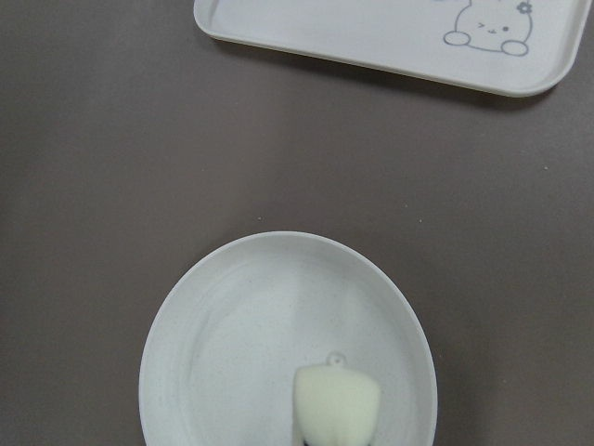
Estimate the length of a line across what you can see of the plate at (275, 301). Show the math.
Physical span: about 19.2 cm
Edge pixels: (148, 339), (425, 339)
Span in the image = 425 - 148 = 277 px
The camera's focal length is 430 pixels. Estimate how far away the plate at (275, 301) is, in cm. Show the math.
Distance from the camera = focal length * physical span / span in the image = 430 * 19.2 / 277 = 29.8 cm
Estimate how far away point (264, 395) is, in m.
0.301
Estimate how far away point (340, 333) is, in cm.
29.6
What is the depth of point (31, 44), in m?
0.450
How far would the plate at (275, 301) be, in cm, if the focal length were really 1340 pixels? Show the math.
Distance from the camera = focal length * physical span / span in the image = 1340 * 19.2 / 277 = 92.9 cm
